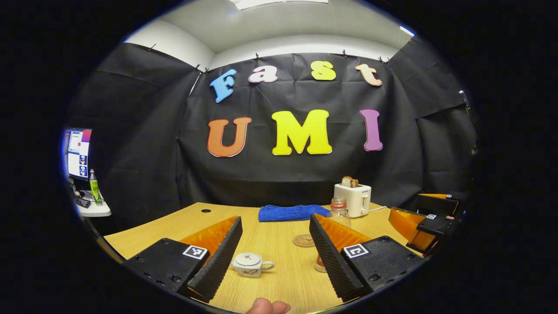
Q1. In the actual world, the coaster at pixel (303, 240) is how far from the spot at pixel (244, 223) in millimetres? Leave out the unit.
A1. 253

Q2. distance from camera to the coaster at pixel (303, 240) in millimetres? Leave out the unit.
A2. 359

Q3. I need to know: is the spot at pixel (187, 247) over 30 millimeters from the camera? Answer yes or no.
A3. Yes.

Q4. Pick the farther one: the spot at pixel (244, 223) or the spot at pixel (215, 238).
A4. spot at pixel (244, 223)

